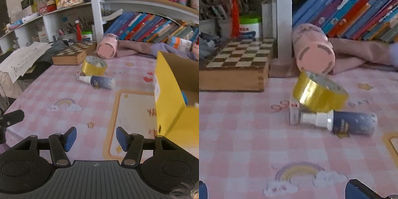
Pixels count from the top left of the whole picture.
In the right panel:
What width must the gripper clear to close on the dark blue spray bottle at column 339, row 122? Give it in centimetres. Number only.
3.4
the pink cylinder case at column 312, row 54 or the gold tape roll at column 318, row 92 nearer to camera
gold tape roll
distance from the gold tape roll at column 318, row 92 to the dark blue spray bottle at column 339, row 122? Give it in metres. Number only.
0.059
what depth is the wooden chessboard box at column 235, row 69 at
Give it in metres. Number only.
0.495
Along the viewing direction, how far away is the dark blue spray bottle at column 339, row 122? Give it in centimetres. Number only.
37.4
